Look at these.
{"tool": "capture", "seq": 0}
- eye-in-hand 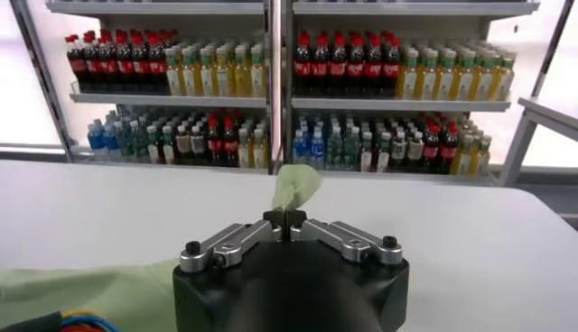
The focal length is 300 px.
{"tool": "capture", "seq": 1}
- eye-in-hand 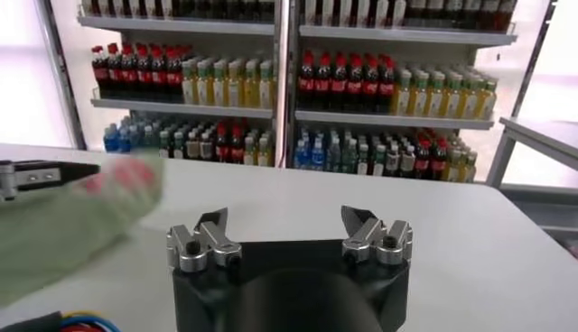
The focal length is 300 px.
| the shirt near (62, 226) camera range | 1.3 feet |
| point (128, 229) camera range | 1.3 feet |
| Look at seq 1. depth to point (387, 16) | 4.1 feet |
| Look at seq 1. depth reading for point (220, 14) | 4.3 feet |
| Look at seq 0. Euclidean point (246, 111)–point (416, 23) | 2.9 feet |
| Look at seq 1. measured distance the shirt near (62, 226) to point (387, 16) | 4.3 feet |
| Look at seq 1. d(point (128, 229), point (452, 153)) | 4.5 feet |
